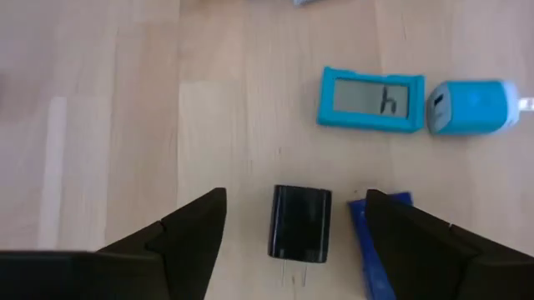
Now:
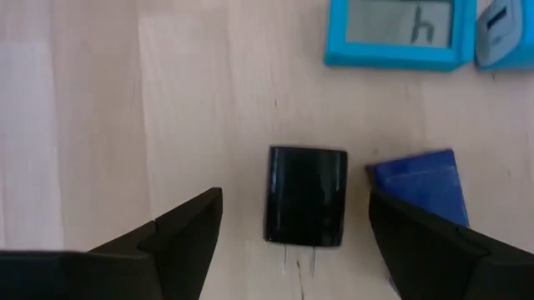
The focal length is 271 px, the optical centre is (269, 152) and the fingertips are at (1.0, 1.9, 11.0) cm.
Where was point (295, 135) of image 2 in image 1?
[294, 178]
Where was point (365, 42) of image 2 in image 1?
[347, 110]
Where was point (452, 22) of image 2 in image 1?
[409, 100]
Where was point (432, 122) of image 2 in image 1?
[398, 170]
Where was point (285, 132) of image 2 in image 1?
[287, 175]
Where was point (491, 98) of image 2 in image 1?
[441, 155]
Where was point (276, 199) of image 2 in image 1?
[279, 225]
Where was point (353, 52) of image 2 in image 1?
[338, 117]
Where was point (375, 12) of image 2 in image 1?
[355, 90]
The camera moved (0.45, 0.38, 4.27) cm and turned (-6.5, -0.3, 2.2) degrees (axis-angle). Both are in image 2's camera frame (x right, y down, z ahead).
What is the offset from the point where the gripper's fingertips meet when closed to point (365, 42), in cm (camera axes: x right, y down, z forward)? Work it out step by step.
In image 1: (347, 110)
Lens distortion: small
Corrected for the turn = (347, 110) rotated by (6.5, 0.3, -2.2) degrees = (348, 75)
Shift in y = 75 − 42 = 33 px
Pixels from centre = 75 − 152 = -77 px
Depth = (focal length × move down − pixels from centre × move ahead) ÷ shift = (271 × 0.38 − (-77) × 4.27) ÷ 33 = (102.98 − (-328.79)) ÷ 33 = 431.77 ÷ 33 = 13.1 cm
Right of the camera = (x − centre x) × depth ÷ focal length = (365 − 269) × 13.1 ÷ 271 = 4.6 cm
Down from the camera = (y − centre y) × depth ÷ focal length = (42 − 152) × 13.1 ÷ 271 = -5.3 cm
From the fingertips = (right, down, depth) − fingertips = (4.6, -5.3, 13.1) − (1.0, 1.9, 11.0) = (3.6, -7.2, 2.1) cm
Is that point where the fingertips would close? no
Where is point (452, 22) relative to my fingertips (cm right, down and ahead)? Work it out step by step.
In image 1: (409, 100)
Lens distortion: small
Corrected for the turn = (409, 100) rotated by (6.5, 0.3, -2.2) degrees = (412, 61)
Shift in x = 412 − 452 = -40 px
Pixels from centre = 412 − 269 = 143 px
Depth = (focal length × move right − pixels from centre × move ahead) ÷ shift = (271 × 0.45 − 143 × 4.27) ÷ (-40) = (121.95 − 610.61) ÷ (-40) = -488.66 ÷ (-40) = 12.2 cm
Right of the camera ≈ 8.4 cm
Down from the camera ≈ -5.9 cm
From the fingertips = (right, down, depth) − fingertips = (8.4, -5.9, 12.2) − (1.0, 1.9, 11.0) = (7.4, -7.8, 1.2) cm
Is that point where the fingertips would close? no
